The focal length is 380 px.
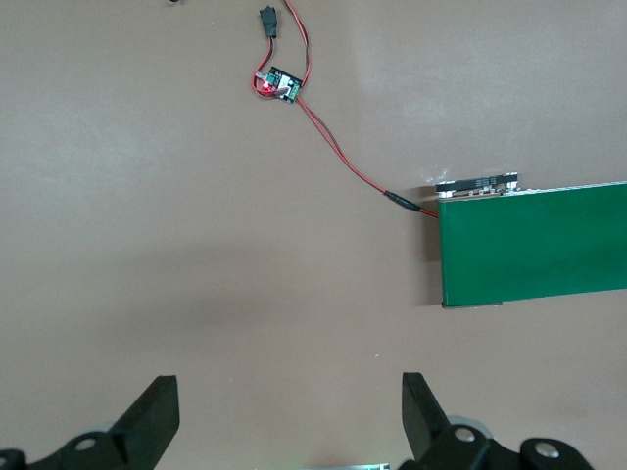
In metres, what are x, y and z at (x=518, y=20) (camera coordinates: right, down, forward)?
(0.282, -0.306, 0.524)

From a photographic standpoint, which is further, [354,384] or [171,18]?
[354,384]

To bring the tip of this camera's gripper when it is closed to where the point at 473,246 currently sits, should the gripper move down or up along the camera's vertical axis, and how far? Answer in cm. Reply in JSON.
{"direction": "up", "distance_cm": 5.3}

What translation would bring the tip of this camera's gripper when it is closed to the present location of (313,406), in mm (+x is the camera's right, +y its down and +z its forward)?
(4, 225, 484)

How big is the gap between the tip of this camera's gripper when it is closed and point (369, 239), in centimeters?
44.0

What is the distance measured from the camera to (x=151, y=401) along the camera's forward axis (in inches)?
4.98

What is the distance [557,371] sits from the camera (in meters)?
0.62

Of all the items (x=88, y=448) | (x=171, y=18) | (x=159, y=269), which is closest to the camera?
(x=88, y=448)

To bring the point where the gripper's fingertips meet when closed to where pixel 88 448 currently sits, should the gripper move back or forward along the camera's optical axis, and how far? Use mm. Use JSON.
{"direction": "back", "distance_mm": 63}

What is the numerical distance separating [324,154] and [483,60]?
0.26m

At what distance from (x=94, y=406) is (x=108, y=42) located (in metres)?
0.59

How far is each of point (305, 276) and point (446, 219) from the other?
0.755ft

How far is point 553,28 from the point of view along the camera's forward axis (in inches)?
20.69

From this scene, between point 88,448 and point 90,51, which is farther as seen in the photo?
point 90,51

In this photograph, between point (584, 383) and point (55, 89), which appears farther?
point (584, 383)

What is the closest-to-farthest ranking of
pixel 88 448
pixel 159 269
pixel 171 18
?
pixel 88 448, pixel 171 18, pixel 159 269

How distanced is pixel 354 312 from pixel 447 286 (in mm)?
156

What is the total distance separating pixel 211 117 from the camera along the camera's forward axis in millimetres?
560

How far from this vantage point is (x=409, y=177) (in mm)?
570

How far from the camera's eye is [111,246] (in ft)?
1.97

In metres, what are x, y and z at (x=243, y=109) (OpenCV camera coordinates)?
(-0.107, -0.191, 0.556)

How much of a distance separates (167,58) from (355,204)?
347 millimetres

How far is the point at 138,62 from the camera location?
546mm

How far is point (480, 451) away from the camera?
97 mm

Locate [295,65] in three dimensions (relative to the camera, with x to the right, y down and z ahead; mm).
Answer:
(-30, -250, 543)

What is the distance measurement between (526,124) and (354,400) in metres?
0.51

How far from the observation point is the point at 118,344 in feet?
2.08
